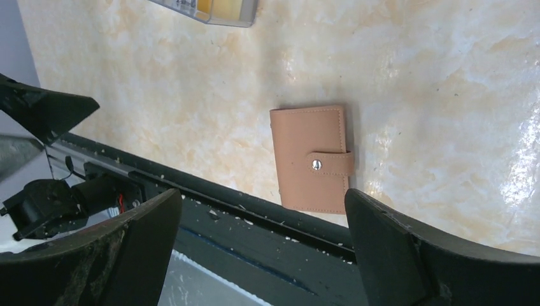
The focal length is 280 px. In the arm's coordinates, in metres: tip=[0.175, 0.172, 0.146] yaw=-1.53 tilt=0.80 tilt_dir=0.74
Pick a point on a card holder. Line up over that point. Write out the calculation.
Card holder: pixel (314, 159)
Where the gripper would land: (339, 145)
Gap right in the picture ~ -0.023 m
Gap up in the picture ~ -0.016 m
Picture right, in the arm's axes = (cos(yaw), sin(yaw)) = (cos(-1.53), sin(-1.53)) = (0.041, -0.999)
Picture up, in the arm's axes = (-sin(yaw), cos(yaw)) = (0.999, 0.041)
Move = gap right * picture right + gap up * picture up = -0.023 * (0.041, -0.999) + (-0.016) * (0.999, 0.041) = (-0.017, 0.022) m
New position = tip + move = (0.175, 0.172) + (-0.017, 0.022) = (0.158, 0.194) m
Length of the move = sqrt((-0.017)**2 + 0.022**2) = 0.028 m
Already lined up (within 0.02 m)? 0.028 >= 0.02, so no
